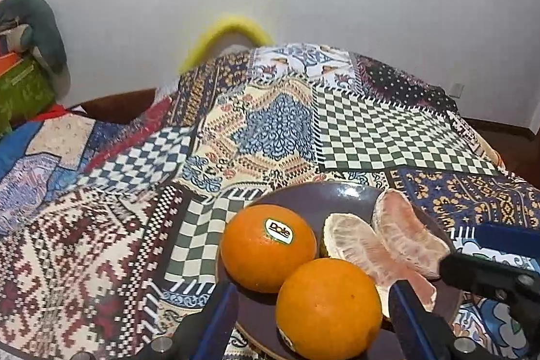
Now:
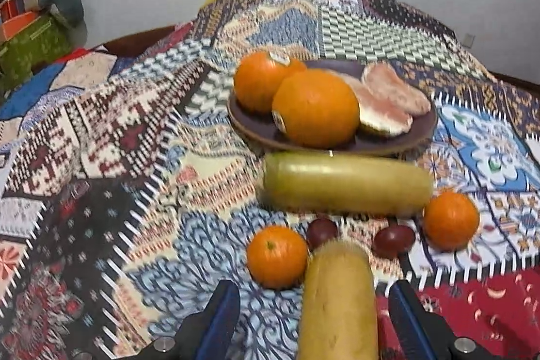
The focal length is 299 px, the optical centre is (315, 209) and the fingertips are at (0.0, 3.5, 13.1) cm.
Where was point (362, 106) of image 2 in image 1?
[380, 288]
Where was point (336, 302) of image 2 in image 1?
out of view
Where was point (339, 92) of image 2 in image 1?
[359, 304]
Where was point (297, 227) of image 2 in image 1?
out of view
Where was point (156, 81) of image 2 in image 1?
[125, 224]
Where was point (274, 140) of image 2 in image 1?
[281, 354]
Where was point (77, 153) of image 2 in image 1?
[49, 314]
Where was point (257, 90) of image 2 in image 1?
[253, 274]
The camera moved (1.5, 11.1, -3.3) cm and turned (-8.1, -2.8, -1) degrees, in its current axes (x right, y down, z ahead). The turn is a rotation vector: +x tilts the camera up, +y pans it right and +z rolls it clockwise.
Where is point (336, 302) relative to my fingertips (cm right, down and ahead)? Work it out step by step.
Same point in image 1: out of view, so can't triangulate
Depth by eye ≈ 11.8 cm
Right of the camera = (x − centre x) × depth ÷ focal length = (336 − 315) × 11.8 ÷ 299 = 0.8 cm
Down from the camera = (y − centre y) × depth ÷ focal length = (302 − 209) × 11.8 ÷ 299 = 3.7 cm
From the fingertips = (right, down, depth) − fingertips = (0.8, 3.7, 11.8) − (0.0, 3.5, 13.1) = (0.8, 0.2, -1.3) cm
If I closed now, would that point be between the fingertips? yes
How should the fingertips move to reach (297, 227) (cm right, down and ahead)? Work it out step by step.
Same point in image 1: out of view, so can't triangulate
Depth by eye ≈ 18.8 cm
Right of the camera = (x − centre x) × depth ÷ focal length = (297 − 315) × 18.8 ÷ 299 = -1.1 cm
Down from the camera = (y − centre y) × depth ÷ focal length = (227 − 209) × 18.8 ÷ 299 = 1.1 cm
From the fingertips = (right, down, depth) − fingertips = (-1.1, 1.1, 18.8) − (0.0, 3.5, 13.1) = (-1.1, -2.4, 5.7) cm
If I closed now, would that point be between the fingertips? no
